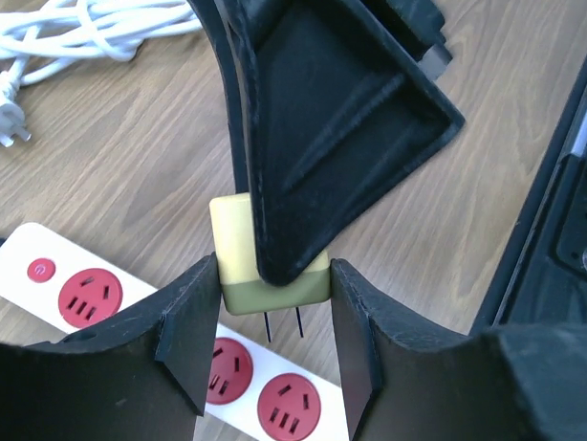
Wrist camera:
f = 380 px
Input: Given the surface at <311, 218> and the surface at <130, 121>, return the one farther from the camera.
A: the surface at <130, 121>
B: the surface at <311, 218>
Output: A
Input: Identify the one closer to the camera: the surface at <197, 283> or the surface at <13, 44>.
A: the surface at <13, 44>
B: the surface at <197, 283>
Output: B
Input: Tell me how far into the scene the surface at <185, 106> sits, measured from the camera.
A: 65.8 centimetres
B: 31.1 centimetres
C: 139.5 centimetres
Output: B
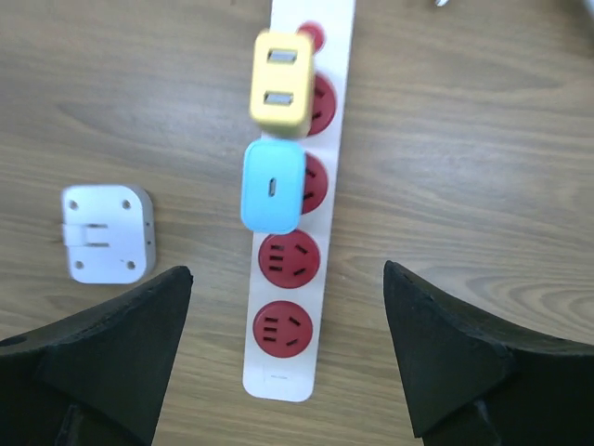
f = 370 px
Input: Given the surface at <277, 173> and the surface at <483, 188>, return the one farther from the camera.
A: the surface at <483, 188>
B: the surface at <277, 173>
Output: A
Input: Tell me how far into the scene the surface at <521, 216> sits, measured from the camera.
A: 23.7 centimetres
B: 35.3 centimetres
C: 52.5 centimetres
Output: A
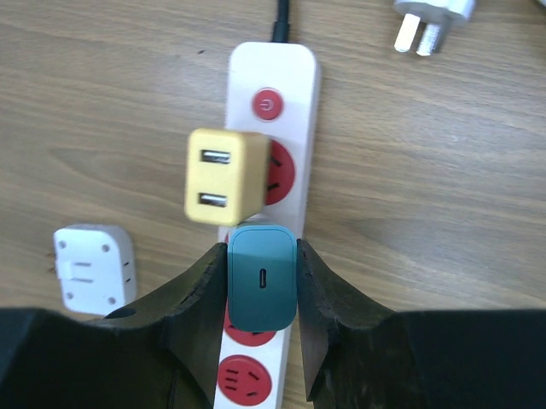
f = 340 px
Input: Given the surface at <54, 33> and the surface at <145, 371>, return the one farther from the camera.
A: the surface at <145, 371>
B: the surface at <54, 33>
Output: B
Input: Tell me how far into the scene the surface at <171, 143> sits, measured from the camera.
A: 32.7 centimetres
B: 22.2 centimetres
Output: B
